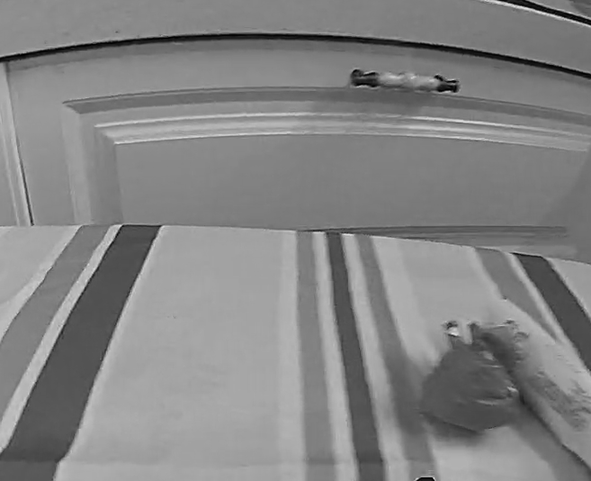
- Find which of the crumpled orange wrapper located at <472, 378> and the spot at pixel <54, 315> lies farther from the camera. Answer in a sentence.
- The spot at pixel <54, 315> is the farther one.
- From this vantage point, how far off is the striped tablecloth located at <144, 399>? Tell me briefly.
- About 22.9cm from the camera.
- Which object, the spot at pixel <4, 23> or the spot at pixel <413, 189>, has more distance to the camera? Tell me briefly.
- The spot at pixel <413, 189>, by depth.
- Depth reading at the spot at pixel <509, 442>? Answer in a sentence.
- I'd say 21.8cm.
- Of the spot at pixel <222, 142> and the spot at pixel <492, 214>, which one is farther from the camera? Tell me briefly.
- Looks like the spot at pixel <492, 214>.
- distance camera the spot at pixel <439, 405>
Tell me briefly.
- Depth: 21.6cm.
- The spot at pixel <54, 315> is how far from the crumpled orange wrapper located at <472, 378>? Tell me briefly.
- ~21.9cm
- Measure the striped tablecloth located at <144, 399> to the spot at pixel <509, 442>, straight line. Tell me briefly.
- Straight line: 16.3cm.
